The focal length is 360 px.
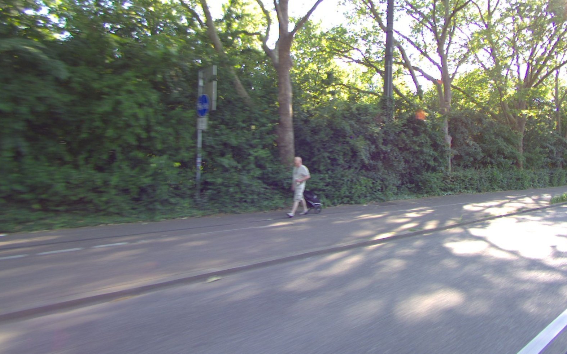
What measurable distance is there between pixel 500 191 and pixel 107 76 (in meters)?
20.6

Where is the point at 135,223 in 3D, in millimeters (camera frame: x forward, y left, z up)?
(8130, 3288, -996)

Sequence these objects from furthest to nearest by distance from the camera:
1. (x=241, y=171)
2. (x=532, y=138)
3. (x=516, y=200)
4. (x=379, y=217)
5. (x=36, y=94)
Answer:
(x=532, y=138) → (x=516, y=200) → (x=241, y=171) → (x=379, y=217) → (x=36, y=94)

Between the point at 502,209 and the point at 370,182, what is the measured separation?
4.69m

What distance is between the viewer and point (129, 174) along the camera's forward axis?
8696 mm

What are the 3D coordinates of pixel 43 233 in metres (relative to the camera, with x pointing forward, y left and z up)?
(7.01, 4.56, -1.04)

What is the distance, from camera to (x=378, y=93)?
18.2m

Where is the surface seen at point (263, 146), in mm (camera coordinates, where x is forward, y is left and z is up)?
(12259, 663, 1008)

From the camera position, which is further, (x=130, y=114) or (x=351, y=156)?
(x=351, y=156)

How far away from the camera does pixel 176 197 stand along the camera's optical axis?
948 centimetres

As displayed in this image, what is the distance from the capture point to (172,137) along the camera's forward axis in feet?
32.5

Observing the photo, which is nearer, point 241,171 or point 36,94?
point 36,94

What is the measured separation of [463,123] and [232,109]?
14914 mm

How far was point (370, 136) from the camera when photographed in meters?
14.8

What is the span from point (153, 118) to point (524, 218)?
438 inches

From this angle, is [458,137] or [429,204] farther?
[458,137]

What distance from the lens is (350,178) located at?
44.5 feet

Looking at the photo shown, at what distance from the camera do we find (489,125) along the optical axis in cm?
2092

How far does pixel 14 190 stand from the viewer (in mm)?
7311

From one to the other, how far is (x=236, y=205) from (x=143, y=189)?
2595 mm

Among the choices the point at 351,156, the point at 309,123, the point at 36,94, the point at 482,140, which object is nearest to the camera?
the point at 36,94

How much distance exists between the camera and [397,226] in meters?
8.66

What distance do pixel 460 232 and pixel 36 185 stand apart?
9417mm
